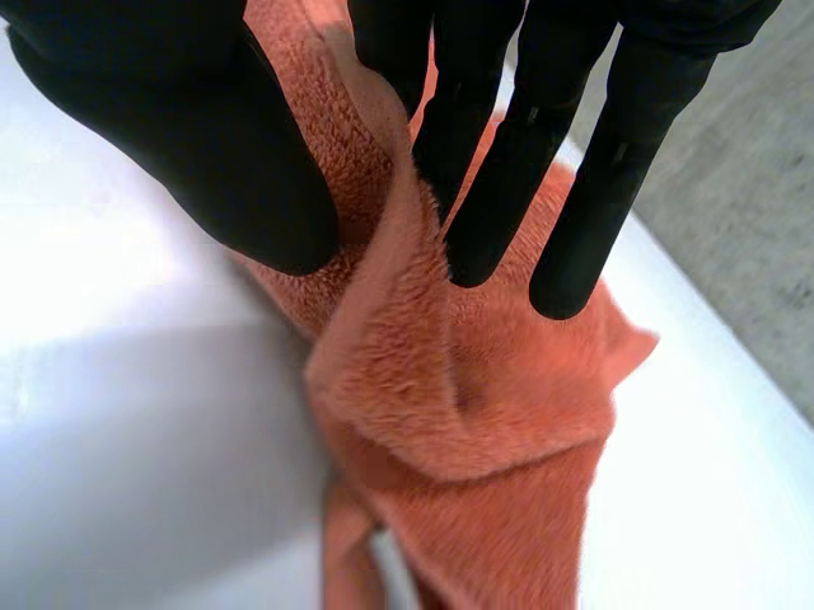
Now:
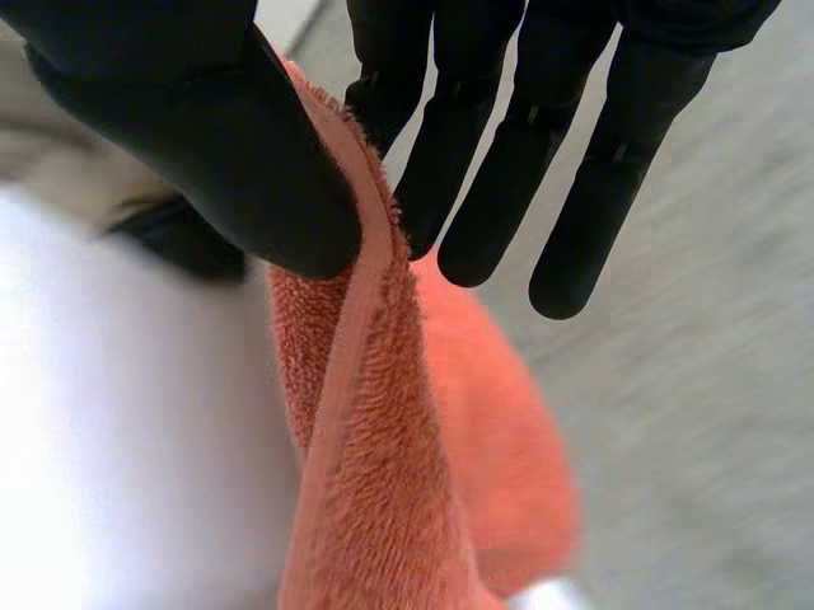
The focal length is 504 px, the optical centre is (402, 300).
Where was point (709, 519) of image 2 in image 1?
out of view
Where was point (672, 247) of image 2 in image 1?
out of view
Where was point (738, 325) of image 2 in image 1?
out of view
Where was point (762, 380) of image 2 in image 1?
out of view
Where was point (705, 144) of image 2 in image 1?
out of view
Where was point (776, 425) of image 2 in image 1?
out of view
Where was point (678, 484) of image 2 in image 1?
out of view
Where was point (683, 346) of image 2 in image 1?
out of view
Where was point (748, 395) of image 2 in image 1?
out of view
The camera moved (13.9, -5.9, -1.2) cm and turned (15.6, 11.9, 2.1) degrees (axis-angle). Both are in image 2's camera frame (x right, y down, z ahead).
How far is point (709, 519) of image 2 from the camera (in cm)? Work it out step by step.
In image 1: out of view, so can't triangulate
Estimated depth ≈ 48.1 cm
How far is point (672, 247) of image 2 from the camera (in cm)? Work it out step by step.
In image 1: out of view, so can't triangulate
Estimated depth ≈ 53.0 cm
